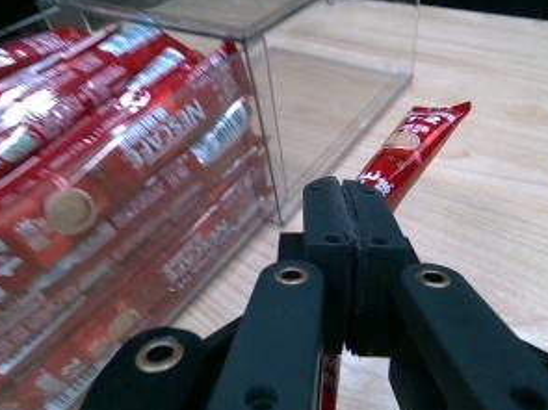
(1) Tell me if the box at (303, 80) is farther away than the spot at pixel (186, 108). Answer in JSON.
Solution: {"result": true}
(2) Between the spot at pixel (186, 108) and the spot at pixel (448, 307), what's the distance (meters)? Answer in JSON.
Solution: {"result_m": 0.128}
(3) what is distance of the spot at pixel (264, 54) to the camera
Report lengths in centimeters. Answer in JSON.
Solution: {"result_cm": 16.6}
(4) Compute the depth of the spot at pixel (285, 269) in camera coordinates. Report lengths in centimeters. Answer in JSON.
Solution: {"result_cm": 7.3}
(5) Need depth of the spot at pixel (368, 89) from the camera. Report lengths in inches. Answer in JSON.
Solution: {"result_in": 10.3}
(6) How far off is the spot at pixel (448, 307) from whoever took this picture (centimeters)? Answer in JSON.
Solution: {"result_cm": 6.2}
